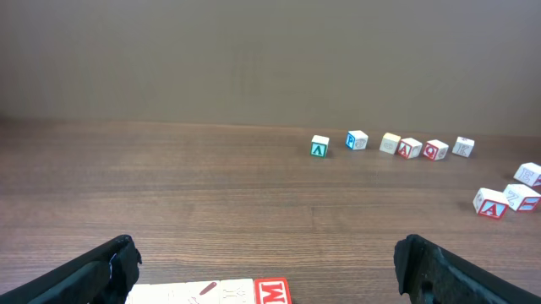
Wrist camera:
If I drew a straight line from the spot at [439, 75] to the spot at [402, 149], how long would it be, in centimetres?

approx. 19.7cm

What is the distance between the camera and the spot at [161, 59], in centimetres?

approx. 53.2cm

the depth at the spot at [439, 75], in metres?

approx. 0.584m

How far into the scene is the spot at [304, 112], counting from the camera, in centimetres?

approx. 60.6cm

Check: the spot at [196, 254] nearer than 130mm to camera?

no

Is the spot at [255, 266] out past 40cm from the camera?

no

